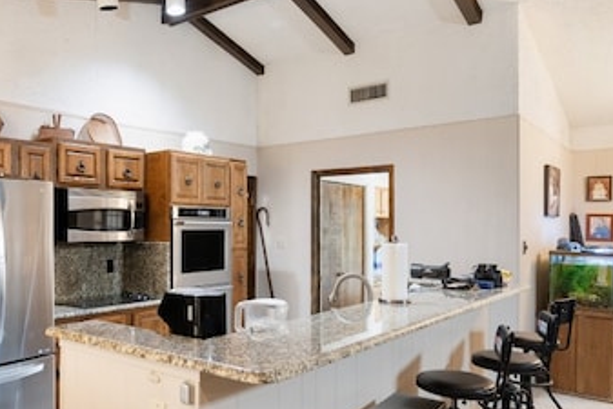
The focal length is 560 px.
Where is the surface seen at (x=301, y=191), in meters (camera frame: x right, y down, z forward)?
(-0.10, -0.14, 6.41)

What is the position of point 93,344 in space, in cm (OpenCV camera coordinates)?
(-76, 50, 186)

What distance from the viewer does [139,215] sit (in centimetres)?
449

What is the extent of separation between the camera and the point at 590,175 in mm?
7265

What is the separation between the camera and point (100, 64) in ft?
15.6

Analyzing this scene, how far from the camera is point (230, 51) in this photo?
247 inches

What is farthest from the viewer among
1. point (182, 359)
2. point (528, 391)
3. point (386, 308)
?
point (528, 391)

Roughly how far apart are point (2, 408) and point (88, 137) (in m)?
2.28

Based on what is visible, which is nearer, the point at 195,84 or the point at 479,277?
the point at 479,277

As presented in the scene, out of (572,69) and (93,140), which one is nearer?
(93,140)

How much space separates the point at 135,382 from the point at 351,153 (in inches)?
179

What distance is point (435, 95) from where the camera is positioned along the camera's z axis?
5.65 metres

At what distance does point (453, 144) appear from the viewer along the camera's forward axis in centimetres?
551

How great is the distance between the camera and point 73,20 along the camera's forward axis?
4.52 m

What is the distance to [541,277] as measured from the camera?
5.94 metres

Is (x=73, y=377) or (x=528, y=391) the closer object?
(x=73, y=377)

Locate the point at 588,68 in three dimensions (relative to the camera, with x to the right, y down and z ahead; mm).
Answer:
(2654, -1296, 5999)

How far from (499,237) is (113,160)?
3431mm

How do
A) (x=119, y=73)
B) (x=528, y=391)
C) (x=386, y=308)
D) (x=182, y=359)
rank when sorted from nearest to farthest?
(x=182, y=359) → (x=386, y=308) → (x=528, y=391) → (x=119, y=73)

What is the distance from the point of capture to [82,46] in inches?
181

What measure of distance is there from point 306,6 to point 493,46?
1.69 m

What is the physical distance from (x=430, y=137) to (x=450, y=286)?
2114mm

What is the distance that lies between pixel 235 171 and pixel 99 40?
5.53ft
